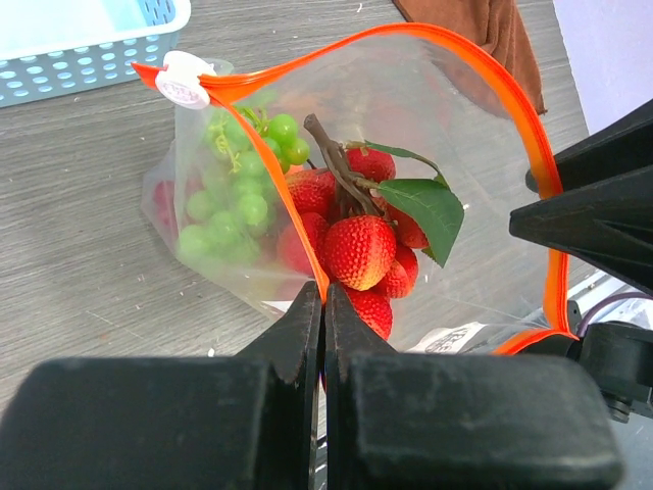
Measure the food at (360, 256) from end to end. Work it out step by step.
True size ≈ 3.7 cm
Edge pixels: (360, 216), (360, 290)
Apparent size = 290 − 216 = 74 px
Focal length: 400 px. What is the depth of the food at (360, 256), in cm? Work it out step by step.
Depth = focal length × true size / apparent size = 400 × 3.7 / 74 = 20.0 cm
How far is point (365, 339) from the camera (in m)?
0.092
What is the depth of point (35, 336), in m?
0.288
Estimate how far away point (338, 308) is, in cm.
11.5
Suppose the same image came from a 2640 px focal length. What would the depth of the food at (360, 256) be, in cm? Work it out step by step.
Depth = focal length × true size / apparent size = 2640 × 3.7 / 74 = 132.0 cm
